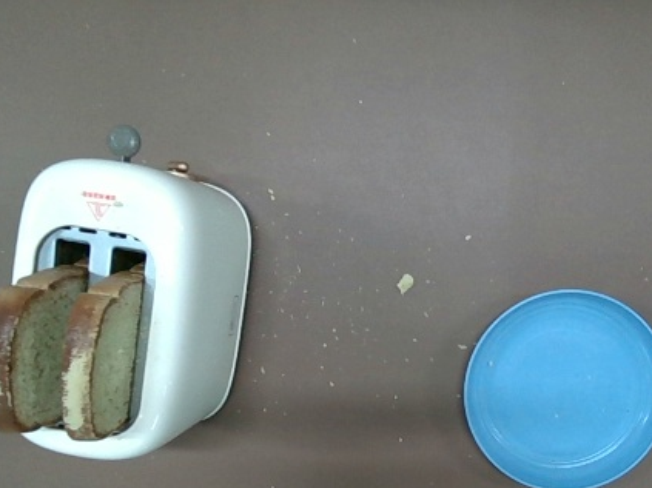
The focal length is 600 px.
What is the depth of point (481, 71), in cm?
56.3
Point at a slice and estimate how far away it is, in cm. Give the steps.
Pixel: (22, 342)
Endpoints: (9, 432), (41, 272)
Span in pixels = √((41 − 9)² + (432 − 272)²) = 163 px
Real span ≈ 10.6 cm
Distance = focal length × real span ÷ span in pixels = 600 × 10.6 ÷ 163 = 39.0 cm
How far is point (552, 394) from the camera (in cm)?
58.9
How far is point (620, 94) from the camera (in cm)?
56.4
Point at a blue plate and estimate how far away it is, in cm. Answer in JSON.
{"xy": [566, 399], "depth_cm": 59.0}
